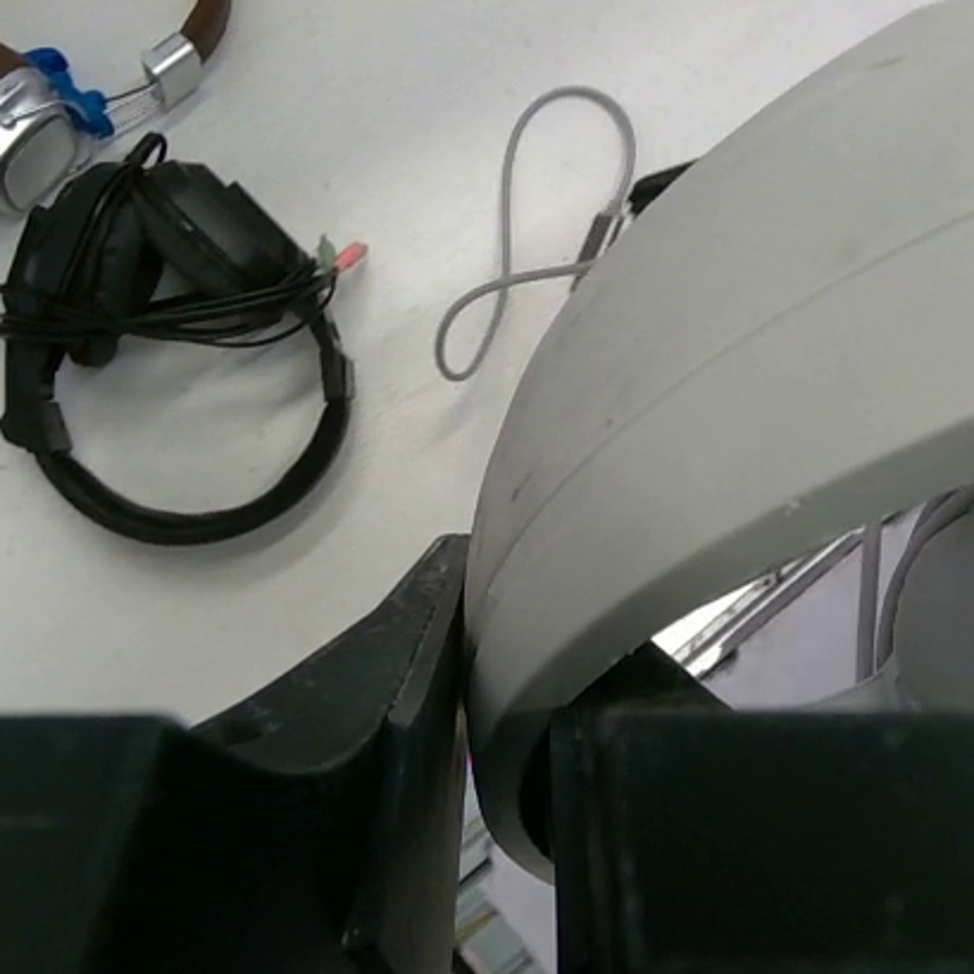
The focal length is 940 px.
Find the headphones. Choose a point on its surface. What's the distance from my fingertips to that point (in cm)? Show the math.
Where the fingertips would meet: at (517, 562), depth ~ 14.9 cm
Headphones: at (132, 220), depth ~ 41.5 cm
Ahead = object depth - fingertip depth = 41.5 - 14.9 = 26.6 cm
Right of the fingertips ~ -18.2 cm
Down from the fingertips ~ -12.2 cm
Straight-line distance = sqrt(ahead**2 + right**2 + down**2) = sqrt(26.6**2 + (-18.2)**2 + (-12.2)**2) = 34.5 cm
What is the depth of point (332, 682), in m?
0.09
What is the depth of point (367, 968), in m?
0.07
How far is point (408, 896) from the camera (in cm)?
7.9
